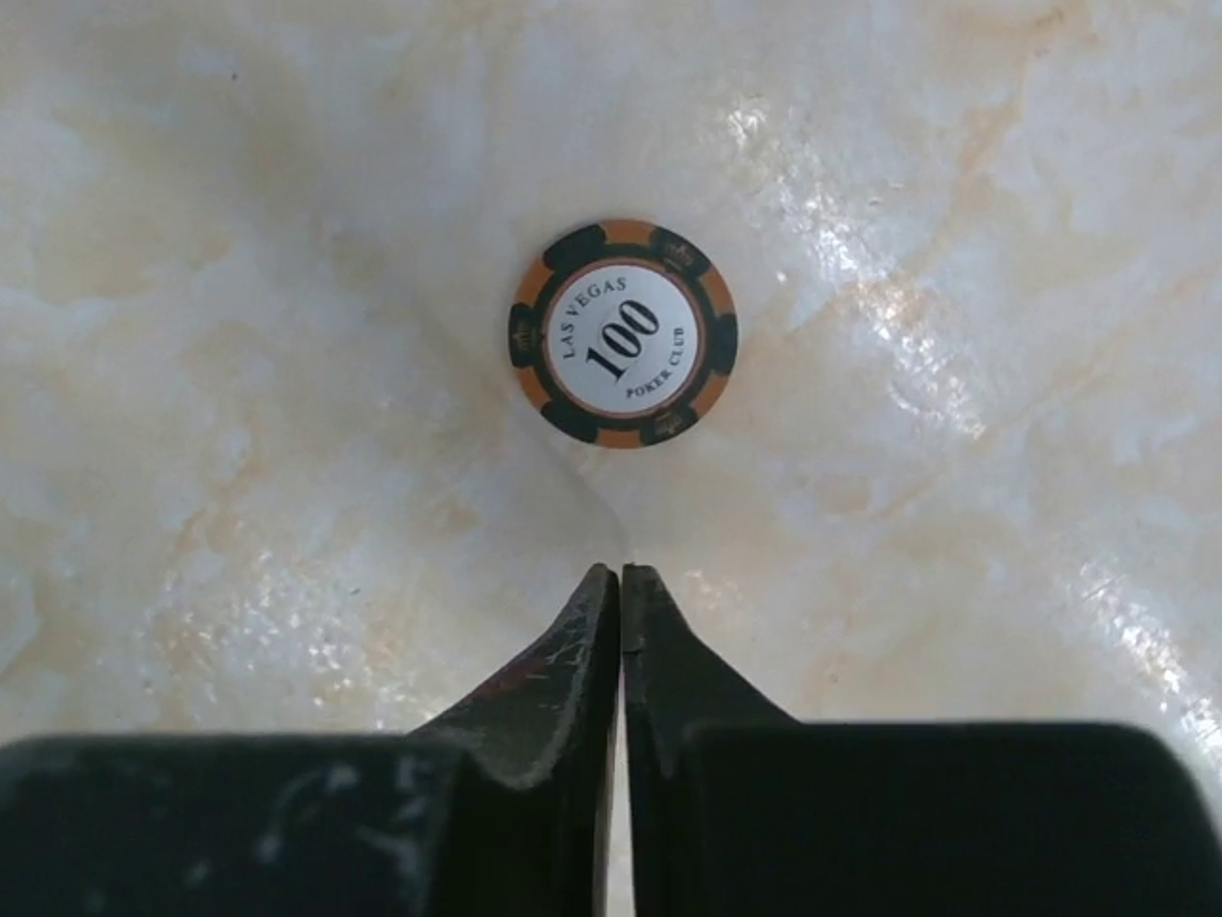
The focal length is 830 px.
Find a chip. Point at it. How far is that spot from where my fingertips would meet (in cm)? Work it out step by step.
Where the fingertips would meet: pixel (624, 578), depth ≈ 14.9 cm
Chip: pixel (625, 333), depth ≈ 14.7 cm
Forward = object depth − fingertip depth = 14.7 − 14.9 = -0.2 cm
Right of the fingertips ≈ 0.0 cm
Down from the fingertips ≈ -4.4 cm
Total distance = √(forward² + right² + down²) = √((-0.2)² + 0.0² + (-4.4)²) = 4.4 cm
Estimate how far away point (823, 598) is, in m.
0.17
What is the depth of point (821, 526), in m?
0.16
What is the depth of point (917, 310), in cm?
14.8
